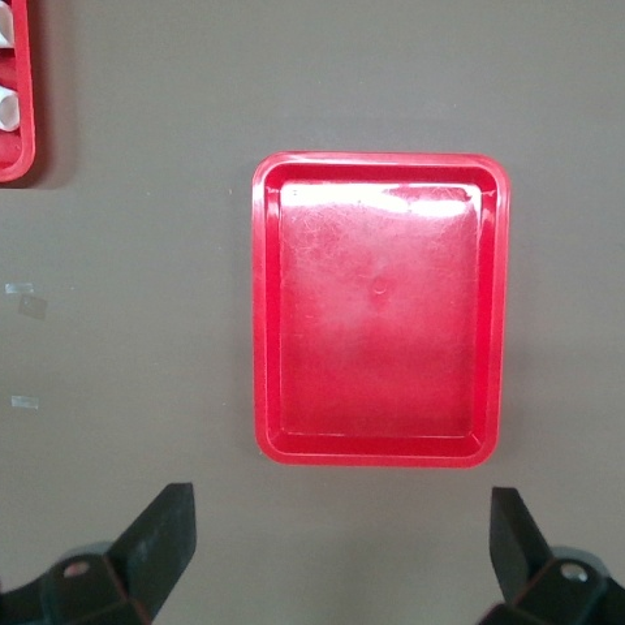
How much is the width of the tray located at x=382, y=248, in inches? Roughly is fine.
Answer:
10 in
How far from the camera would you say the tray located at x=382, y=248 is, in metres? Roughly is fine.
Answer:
0.55 m
